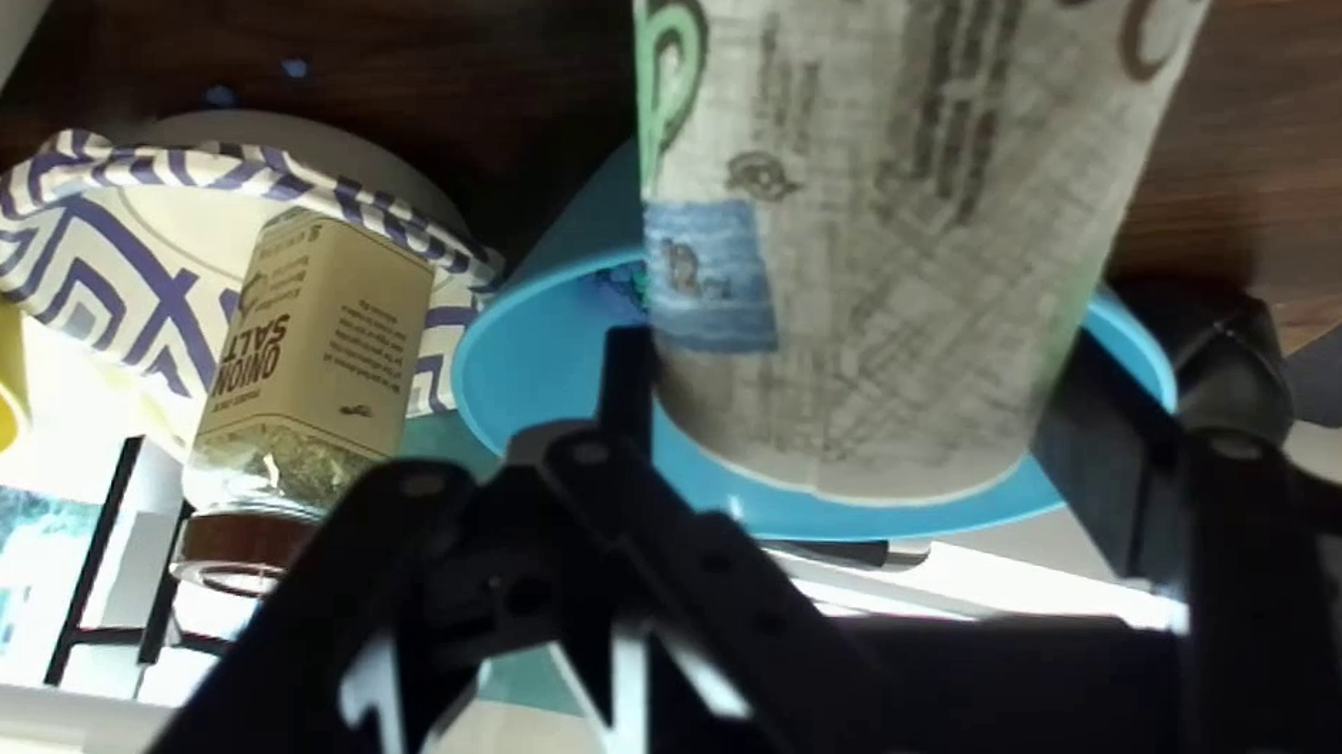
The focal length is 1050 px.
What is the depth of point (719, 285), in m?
0.130
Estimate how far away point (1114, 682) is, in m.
0.088
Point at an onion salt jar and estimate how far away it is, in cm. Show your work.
Location: (318, 342)
Edges: (212, 385), (398, 443)
Apparent span = sqrt((398 - 212)**2 + (443 - 385)**2) = 195 px
Actual span ~ 5.2 cm
Distance = focal length * actual span / apparent span = 1050 * 5.2 / 195 = 28.0 cm
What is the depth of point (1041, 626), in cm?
9.6
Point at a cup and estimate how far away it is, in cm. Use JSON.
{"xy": [882, 157], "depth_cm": 11.1}
